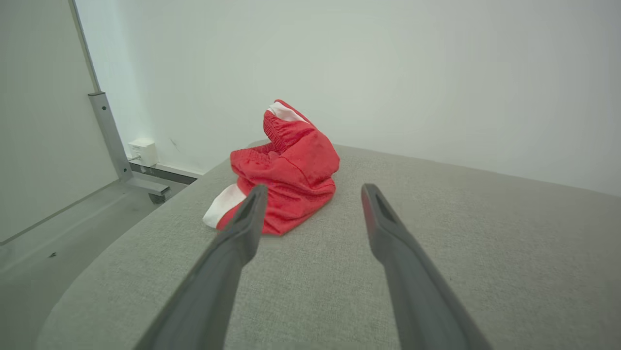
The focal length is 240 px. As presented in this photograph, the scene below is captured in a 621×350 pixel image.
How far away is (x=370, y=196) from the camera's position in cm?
9.6

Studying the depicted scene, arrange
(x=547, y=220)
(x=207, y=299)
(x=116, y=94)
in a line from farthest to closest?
(x=116, y=94)
(x=547, y=220)
(x=207, y=299)

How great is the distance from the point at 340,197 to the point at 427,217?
0.379ft

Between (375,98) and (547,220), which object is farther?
(375,98)

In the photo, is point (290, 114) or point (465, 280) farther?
point (290, 114)

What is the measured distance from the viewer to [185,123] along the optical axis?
817mm

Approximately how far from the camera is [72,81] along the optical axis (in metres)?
0.607

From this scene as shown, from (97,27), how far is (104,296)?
0.910m

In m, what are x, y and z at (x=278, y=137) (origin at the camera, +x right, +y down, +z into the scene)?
(-0.046, -0.067, 0.325)

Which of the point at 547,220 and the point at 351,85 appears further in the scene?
the point at 351,85

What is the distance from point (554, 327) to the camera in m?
0.190

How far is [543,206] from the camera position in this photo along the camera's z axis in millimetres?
336

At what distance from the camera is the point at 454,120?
1.919 feet

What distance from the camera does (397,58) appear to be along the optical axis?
1.833ft

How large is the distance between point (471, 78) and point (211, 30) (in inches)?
27.37

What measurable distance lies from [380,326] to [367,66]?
0.578 meters

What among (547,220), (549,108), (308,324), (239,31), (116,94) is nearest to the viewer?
(308,324)

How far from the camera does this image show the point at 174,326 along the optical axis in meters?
0.054

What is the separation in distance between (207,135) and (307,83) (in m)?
0.408

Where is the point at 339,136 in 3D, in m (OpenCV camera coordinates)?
(0.082, -0.145, 0.685)

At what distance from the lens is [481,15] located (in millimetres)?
478

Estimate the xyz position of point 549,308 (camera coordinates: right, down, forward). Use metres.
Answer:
(0.220, 0.114, 0.202)

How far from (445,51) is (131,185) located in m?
1.056
